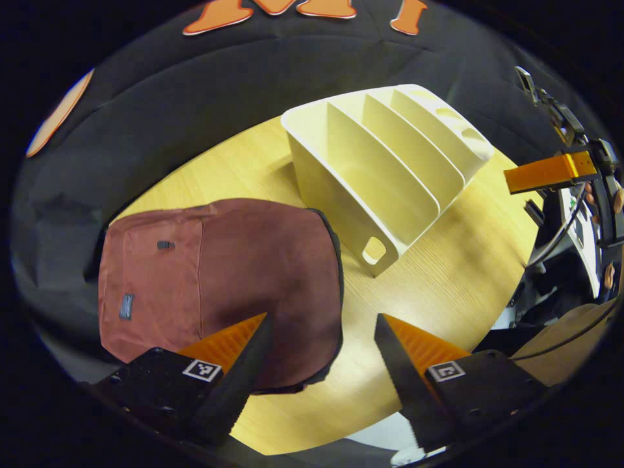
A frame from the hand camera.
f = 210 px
**Question:** Distance from camera to the surface at 410,140: does it exceed 0.4 m?
**Answer:** No.

**Question:** Which one is more in the foreground, the surface at 488,254 or the surface at 379,101? Reply in plain English.
**Answer:** Looking at the surface at 488,254 and the surface at 379,101, the camera sits closer to the surface at 379,101.

**Question:** Work out how far the surface at 476,340 is from the surface at 410,140. Reply in plain English.
**Answer:** A straight line from the surface at 476,340 to the surface at 410,140 would be 0.449 m long.

**Question:** Say whether the surface at 443,187 is located less than 0.5 m from the camera that shot this.
**Answer:** Yes.

**Question:** How far does the camera sit from the surface at 483,305? Reply in plain English.
**Answer:** The distance from the camera to the surface at 483,305 is 0.290 m.

